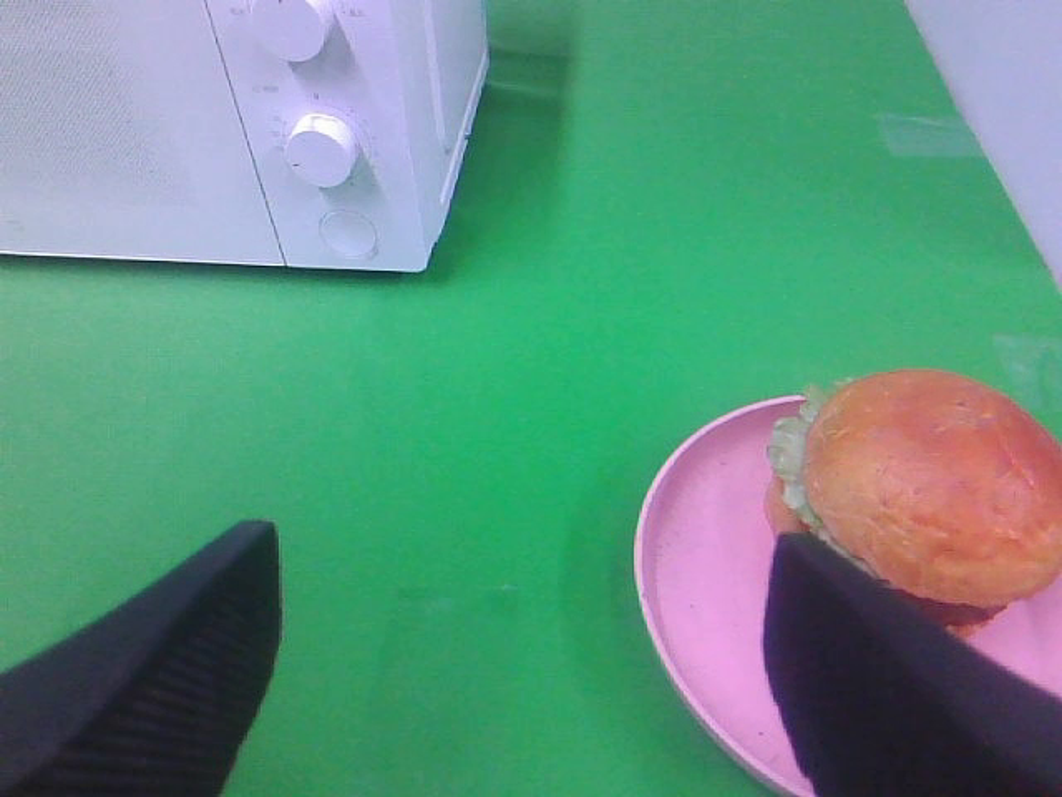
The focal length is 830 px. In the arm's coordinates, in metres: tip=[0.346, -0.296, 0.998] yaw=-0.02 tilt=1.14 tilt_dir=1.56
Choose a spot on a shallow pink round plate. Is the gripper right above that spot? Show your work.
Shallow pink round plate: pixel (706, 580)
Going straight down, the gripper lands: below the picture
Error right in the picture: about 0.082 m
Error up in the picture: about 0.135 m
Picture right, in the arm's axes = (cos(yaw), sin(yaw)) = (cos(-0.02), sin(-0.02)) = (1.000, -0.020)
Picture up, in the arm's axes = (-sin(yaw), cos(yaw)) = (0.020, 1.000)
Move = error right * picture right + error up * picture up = 0.082 * (1.000, -0.020) + 0.135 * (0.020, 1.000) = (0.085, 0.133) m
Target = tip + move = (0.346, -0.296) + (0.085, 0.133) = (0.431, -0.163) m
Length of the move = sqrt(0.085^2 + 0.133^2) = 0.158 m
Lined up (within 0.02 m)? 0.158 >= 0.02, so no
